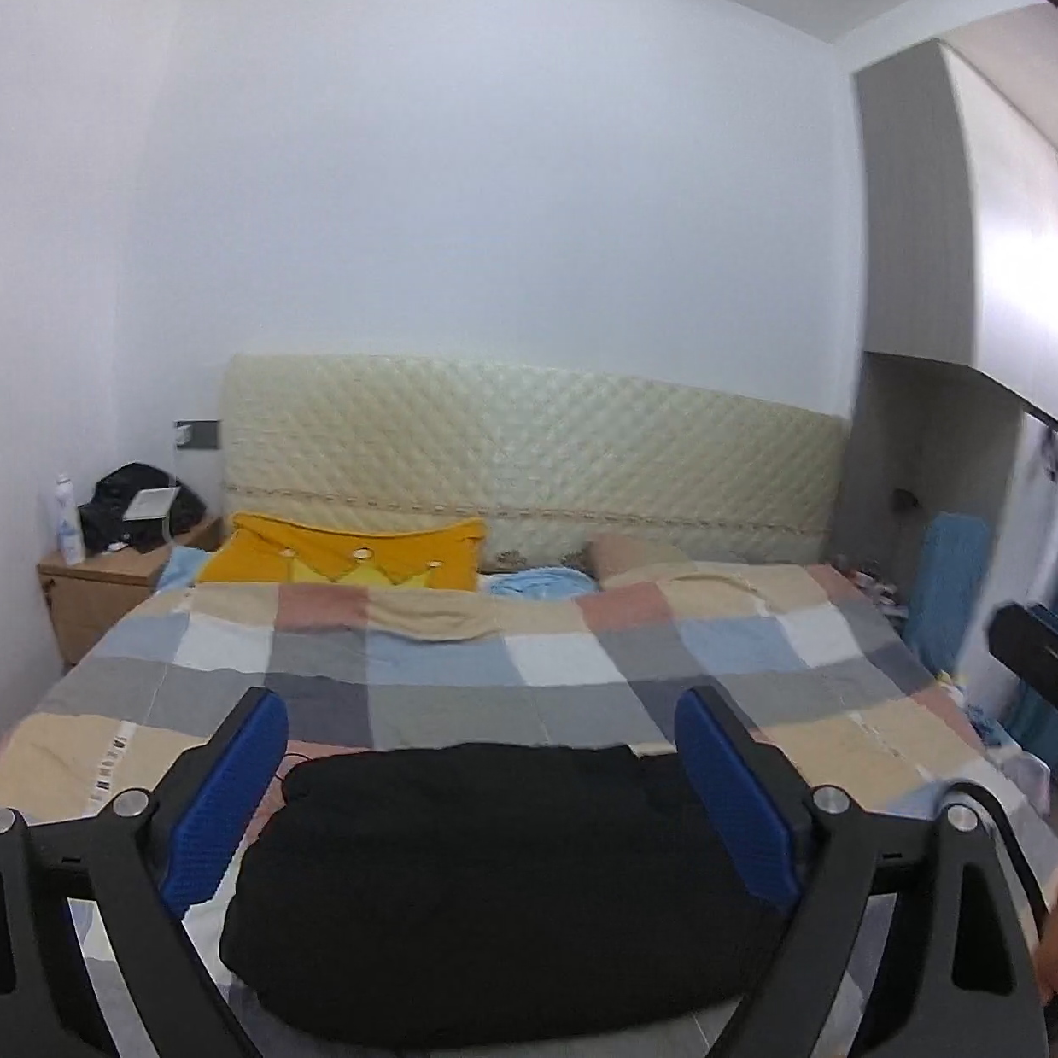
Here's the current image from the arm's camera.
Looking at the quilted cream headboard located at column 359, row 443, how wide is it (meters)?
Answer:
0.469 meters wide.
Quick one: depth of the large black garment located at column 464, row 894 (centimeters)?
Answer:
The large black garment located at column 464, row 894 sits about 34.8 centimeters away.
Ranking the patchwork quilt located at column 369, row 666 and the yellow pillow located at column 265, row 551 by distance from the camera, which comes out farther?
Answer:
The yellow pillow is the more distant one.
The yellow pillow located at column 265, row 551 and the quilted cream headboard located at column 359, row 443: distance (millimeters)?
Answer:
They're about 354 millimeters apart.
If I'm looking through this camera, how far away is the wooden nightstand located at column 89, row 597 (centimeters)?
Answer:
I'd say 103.7 centimeters.
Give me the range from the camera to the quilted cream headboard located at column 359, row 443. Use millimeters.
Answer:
I'd estimate 1261 millimeters.
